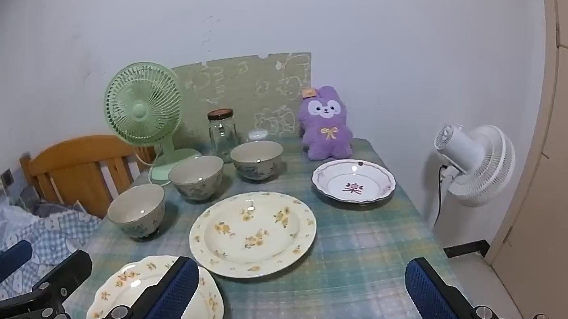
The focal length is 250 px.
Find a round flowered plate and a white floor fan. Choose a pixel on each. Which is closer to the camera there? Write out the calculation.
Round flowered plate: pixel (253, 234), depth ≈ 41.2 cm
White floor fan: pixel (481, 156), depth ≈ 62.1 cm
Depths: 41.2 < 62.1
Closer: round flowered plate
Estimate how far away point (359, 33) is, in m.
0.618
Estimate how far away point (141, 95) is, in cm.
44.6
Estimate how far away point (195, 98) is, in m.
0.693
